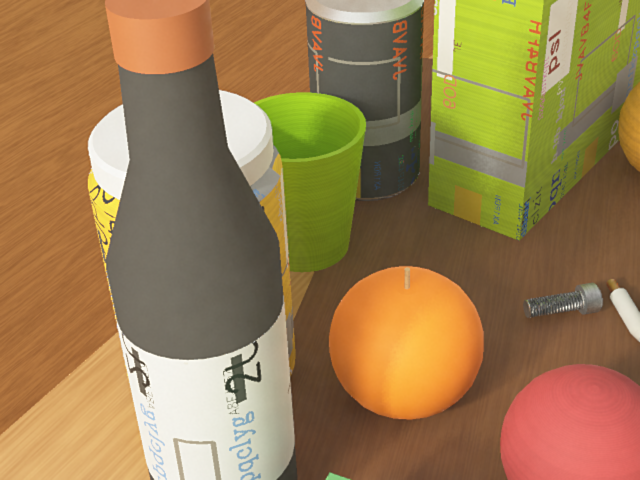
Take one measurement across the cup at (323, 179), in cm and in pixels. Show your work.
Actual span ≈ 9.4 cm
Edge pixels: (305, 93), (341, 258)
Span in pixels = sqrt((341 - 305)^2 + (258 - 93)^2) = 169 px
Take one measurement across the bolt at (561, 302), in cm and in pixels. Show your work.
Actual span ≈ 4.0 cm
Edge pixels: (524, 309), (601, 296)
Span in pixels = sqrt((601 - 524)^2 + (309 - 296)^2) = 78 px
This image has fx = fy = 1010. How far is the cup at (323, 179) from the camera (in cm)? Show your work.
Distance from the camera = focal length * actual span / span in pixels = 1010 * 9.4 / 169 = 56.2 cm
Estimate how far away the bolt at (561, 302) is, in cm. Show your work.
Distance from the camera = focal length * actual span / span in pixels = 1010 * 4.0 / 78 = 51.8 cm
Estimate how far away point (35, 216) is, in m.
0.824
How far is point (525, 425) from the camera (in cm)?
39.2
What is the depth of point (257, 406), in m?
0.363
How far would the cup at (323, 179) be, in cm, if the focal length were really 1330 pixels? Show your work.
Distance from the camera = focal length * actual span / span in pixels = 1330 * 9.4 / 169 = 74.0 cm
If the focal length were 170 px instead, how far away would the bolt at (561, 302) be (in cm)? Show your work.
Distance from the camera = focal length * actual span / span in pixels = 170 * 4.0 / 78 = 8.7 cm
